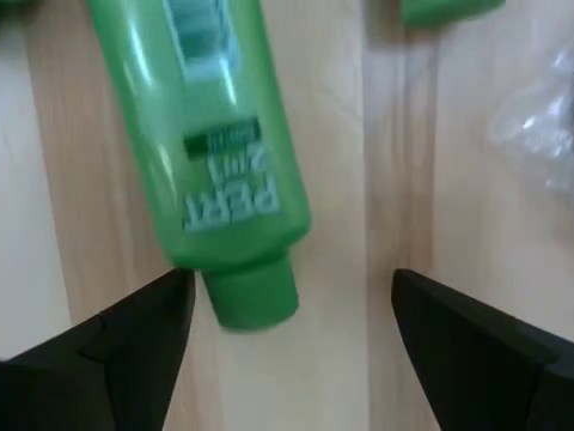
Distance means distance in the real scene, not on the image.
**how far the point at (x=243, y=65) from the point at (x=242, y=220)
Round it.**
3 centimeters

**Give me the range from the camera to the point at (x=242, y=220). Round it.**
9 centimeters

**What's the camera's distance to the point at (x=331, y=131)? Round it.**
11 centimeters

